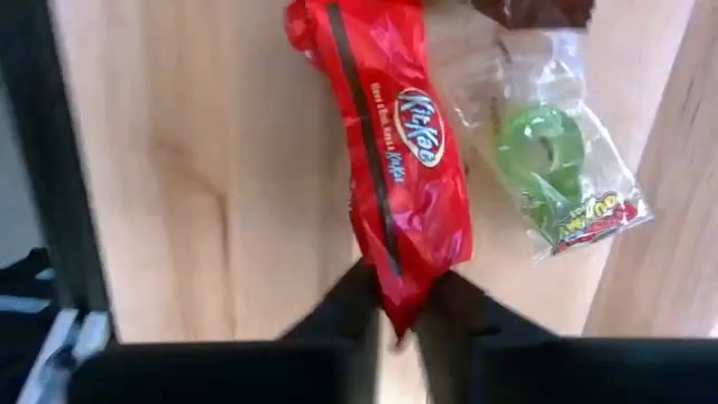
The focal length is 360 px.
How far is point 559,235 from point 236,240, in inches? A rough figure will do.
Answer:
4
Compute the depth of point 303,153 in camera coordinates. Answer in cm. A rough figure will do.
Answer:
12
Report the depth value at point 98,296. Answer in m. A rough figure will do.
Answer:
0.15
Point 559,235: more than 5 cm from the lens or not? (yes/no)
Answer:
Yes
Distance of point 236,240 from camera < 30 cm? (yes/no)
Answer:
Yes
